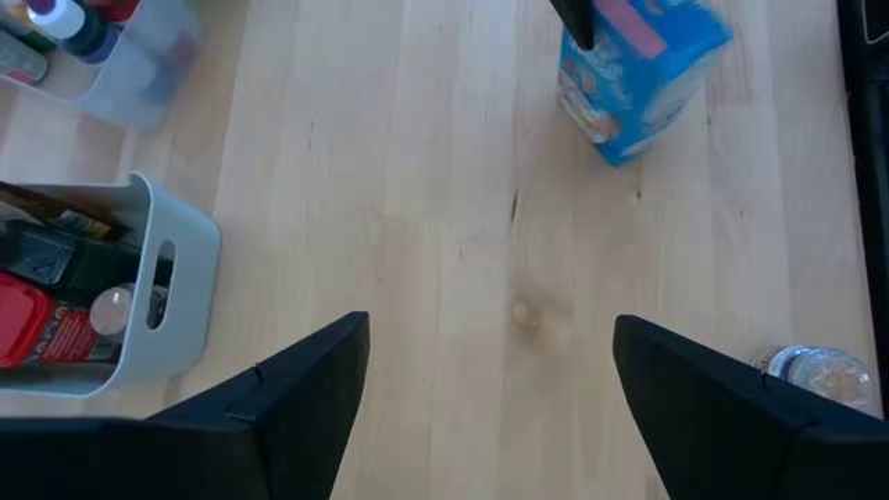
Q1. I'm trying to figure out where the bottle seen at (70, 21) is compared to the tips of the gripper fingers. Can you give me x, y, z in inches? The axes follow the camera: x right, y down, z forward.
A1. (-10.4, -6.9, 7.5)

